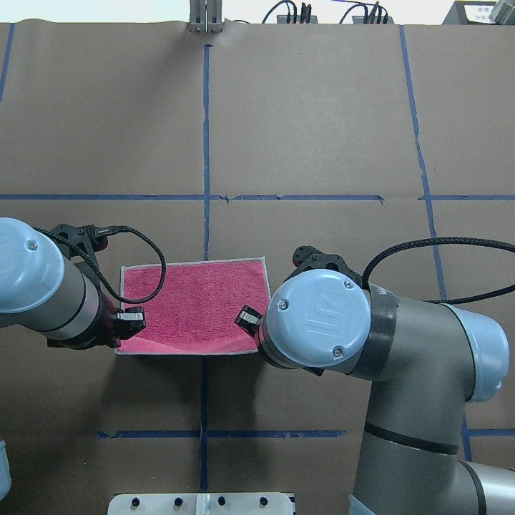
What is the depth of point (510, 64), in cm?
101.4
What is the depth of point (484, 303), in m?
0.83
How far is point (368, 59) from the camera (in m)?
1.01
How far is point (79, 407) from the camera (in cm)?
76.7
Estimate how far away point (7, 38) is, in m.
1.02
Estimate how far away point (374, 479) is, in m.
0.40
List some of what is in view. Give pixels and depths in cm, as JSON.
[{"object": "silver metal cylinder", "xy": [505, 12], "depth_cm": 107.8}, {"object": "aluminium frame post", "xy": [205, 16], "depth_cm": 98.9}, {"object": "black flat box", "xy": [460, 13], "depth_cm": 110.8}]
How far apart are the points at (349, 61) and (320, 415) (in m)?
0.69
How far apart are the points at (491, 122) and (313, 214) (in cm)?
40.7
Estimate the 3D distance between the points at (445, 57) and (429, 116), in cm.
15.2
